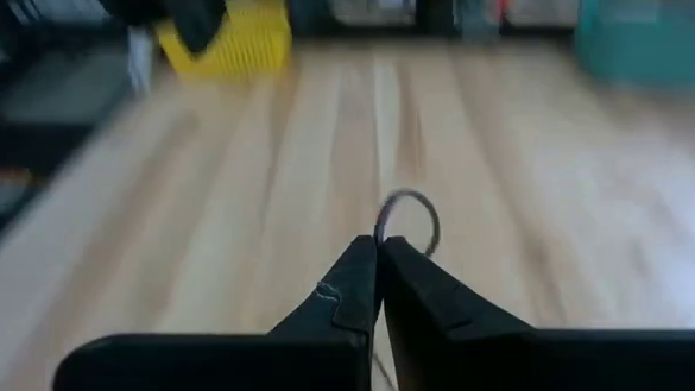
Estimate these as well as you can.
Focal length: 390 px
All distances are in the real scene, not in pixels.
The spot at pixel x=357, y=90 and the spot at pixel x=73, y=222 are 28.0cm apart.
The estimated depth of the spot at pixel x=456, y=300 from the camera is 6.9cm.
Of the spot at pixel x=581, y=281 and the spot at pixel x=71, y=144, nearest the camera position is the spot at pixel x=581, y=281.
Comparing how far the spot at pixel x=357, y=90 and the spot at pixel x=73, y=222 are from the camera, the nearer is the spot at pixel x=73, y=222.
